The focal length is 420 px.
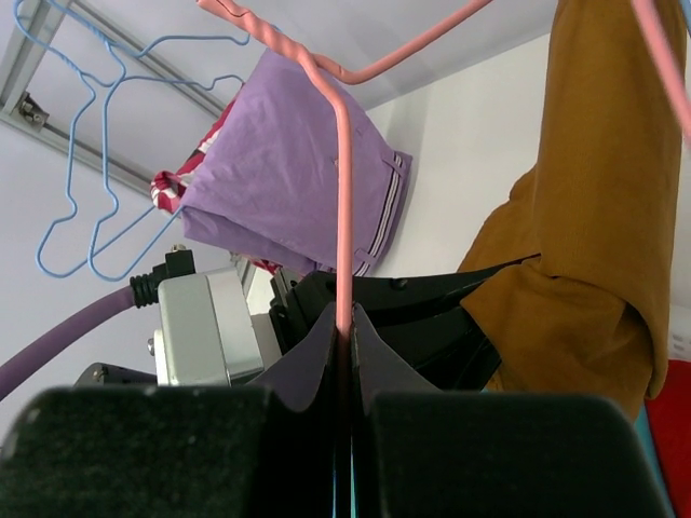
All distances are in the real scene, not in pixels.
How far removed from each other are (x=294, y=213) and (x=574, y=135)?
0.367 meters

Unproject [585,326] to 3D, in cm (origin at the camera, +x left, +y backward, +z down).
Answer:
(-9.6, -17.2, 2.7)

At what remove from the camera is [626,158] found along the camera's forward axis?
18.5cm

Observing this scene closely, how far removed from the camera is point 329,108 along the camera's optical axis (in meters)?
0.547

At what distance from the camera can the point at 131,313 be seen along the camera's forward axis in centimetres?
81.5

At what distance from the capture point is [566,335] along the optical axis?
6.76 inches

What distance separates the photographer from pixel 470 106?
67.4 centimetres

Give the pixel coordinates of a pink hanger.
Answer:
[341, 215]

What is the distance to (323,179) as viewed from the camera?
0.543 metres

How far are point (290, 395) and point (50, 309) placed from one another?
81.4cm

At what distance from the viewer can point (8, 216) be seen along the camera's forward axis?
2.219ft

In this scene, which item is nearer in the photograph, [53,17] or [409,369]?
[409,369]

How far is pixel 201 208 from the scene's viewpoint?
1.508ft

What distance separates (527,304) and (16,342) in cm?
79.8

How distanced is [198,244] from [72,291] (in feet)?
0.868

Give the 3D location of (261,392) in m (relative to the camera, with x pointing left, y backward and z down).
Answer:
(0.007, -0.035, 0.011)

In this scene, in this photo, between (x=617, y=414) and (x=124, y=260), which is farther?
(x=124, y=260)

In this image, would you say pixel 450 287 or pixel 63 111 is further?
pixel 63 111
